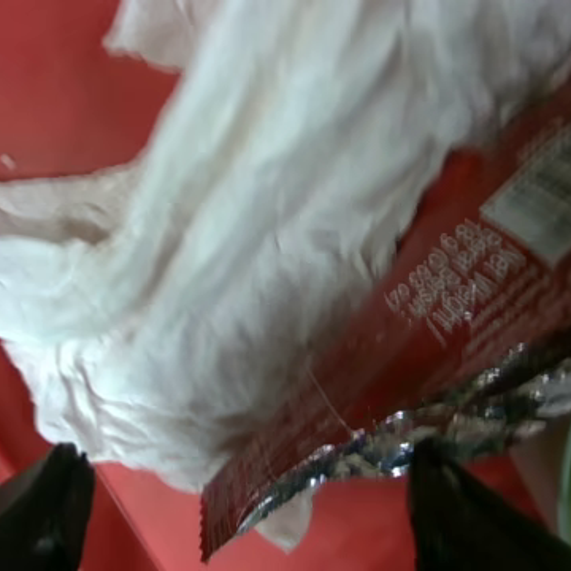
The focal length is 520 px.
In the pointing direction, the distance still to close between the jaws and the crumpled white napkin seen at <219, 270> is 34 millimeters.
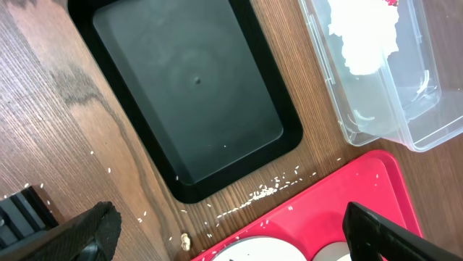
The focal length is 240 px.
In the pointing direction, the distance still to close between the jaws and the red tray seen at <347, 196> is 228 millimeters.
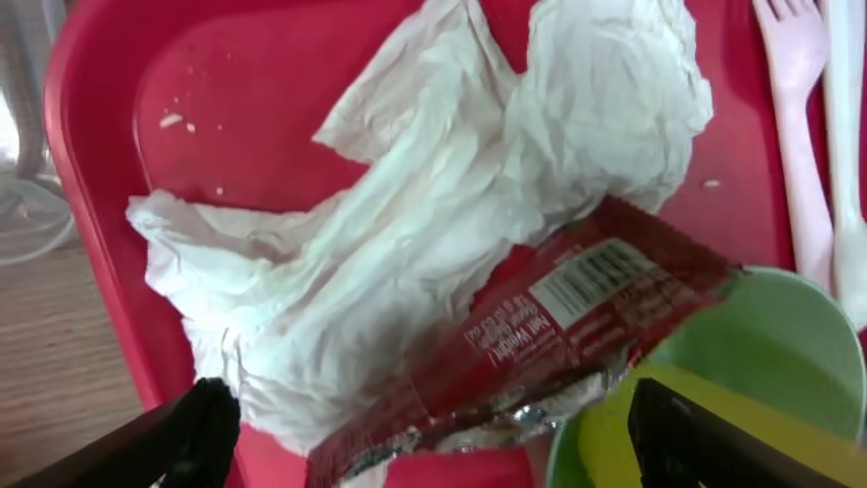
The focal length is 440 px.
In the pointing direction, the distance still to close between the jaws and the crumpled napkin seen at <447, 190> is 53 millimeters.
